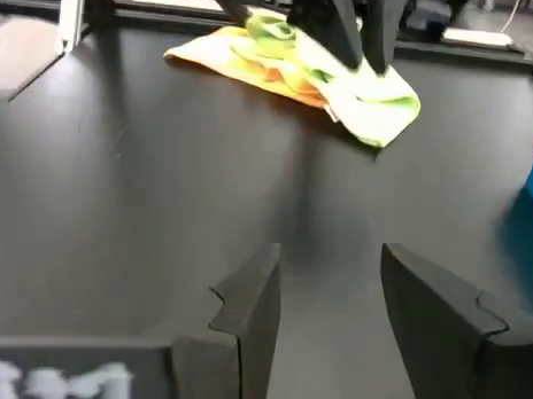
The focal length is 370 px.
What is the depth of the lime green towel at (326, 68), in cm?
47.4
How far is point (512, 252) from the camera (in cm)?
31.0
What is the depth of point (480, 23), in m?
3.293
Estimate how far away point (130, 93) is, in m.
0.419
